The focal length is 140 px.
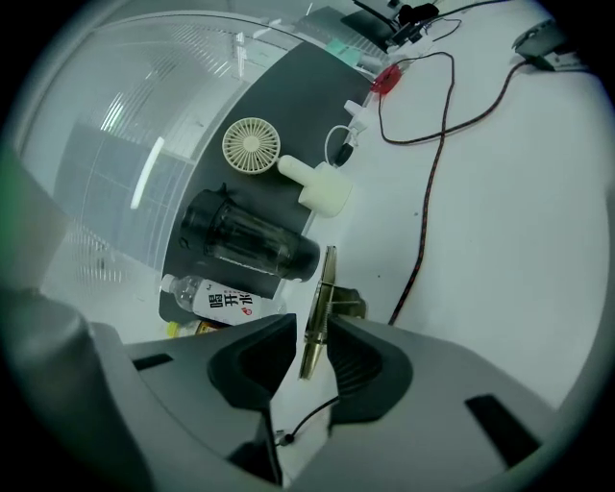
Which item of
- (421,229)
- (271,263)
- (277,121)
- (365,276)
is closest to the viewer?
(421,229)

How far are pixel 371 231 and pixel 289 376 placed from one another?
8.76 inches

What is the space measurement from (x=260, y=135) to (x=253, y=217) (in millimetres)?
127

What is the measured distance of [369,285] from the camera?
12.4cm

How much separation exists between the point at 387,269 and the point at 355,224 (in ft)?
0.26

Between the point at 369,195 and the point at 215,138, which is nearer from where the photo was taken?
the point at 369,195

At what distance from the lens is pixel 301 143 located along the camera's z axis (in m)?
0.25

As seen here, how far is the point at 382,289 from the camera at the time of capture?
11.1cm

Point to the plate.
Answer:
[318, 308]

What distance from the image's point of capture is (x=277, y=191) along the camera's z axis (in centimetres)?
25.6

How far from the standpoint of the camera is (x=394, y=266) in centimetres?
10.9

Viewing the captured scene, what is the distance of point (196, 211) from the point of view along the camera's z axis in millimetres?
143

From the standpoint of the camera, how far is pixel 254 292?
27.6cm

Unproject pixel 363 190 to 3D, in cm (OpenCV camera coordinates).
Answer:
(7.3, -7.4, 18.6)

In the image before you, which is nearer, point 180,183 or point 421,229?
point 421,229

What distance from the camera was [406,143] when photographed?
0.13m

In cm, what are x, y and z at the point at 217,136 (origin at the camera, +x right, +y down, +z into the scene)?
(-16.7, -19.3, 19.9)

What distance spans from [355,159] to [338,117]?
0.13 m
